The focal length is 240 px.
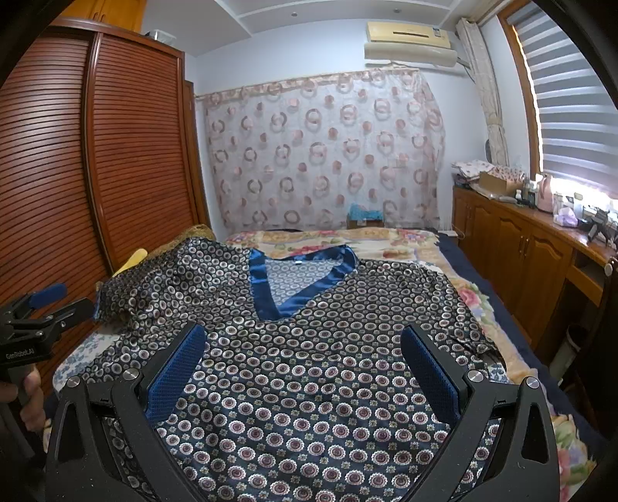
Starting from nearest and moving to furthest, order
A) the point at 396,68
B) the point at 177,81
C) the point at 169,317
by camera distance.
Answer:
the point at 169,317, the point at 177,81, the point at 396,68

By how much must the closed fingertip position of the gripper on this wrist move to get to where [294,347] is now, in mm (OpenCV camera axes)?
(-12, 82, 163)

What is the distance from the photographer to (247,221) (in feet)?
7.881

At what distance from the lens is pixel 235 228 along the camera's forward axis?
2.459 meters

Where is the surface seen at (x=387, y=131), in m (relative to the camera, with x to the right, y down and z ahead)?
(0.758, -1.117, 1.840)

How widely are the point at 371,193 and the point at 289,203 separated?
78.7 centimetres

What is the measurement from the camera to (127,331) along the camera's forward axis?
1.030ft

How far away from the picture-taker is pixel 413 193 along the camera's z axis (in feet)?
6.508

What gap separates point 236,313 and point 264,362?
0.126 meters

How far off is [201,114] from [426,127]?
7.330 feet

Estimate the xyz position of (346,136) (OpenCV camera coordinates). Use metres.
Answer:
(0.391, -1.081, 1.940)

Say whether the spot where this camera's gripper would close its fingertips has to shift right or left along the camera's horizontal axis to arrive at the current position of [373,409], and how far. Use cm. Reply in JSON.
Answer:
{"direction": "right", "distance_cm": 6.8}

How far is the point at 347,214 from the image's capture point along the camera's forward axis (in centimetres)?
219.8

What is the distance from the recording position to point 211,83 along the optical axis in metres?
1.877

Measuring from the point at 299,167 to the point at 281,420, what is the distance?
216.1cm

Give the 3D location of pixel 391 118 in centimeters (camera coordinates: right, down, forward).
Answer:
(79.9, -123.0, 177.8)

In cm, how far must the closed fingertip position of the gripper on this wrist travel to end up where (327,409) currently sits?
13.8

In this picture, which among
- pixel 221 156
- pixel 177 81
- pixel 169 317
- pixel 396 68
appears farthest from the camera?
pixel 221 156

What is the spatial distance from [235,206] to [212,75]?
150.7 centimetres

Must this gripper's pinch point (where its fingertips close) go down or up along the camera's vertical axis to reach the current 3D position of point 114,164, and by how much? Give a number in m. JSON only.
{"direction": "up", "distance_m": 0.437}

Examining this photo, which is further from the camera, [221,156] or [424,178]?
[221,156]

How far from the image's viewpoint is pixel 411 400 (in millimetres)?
190

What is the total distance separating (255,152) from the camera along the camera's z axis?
2.115 meters

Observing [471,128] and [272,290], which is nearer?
[272,290]

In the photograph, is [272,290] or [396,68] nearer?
[272,290]

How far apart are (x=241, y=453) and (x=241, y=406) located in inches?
2.21

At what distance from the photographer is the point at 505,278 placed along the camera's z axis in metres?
1.135
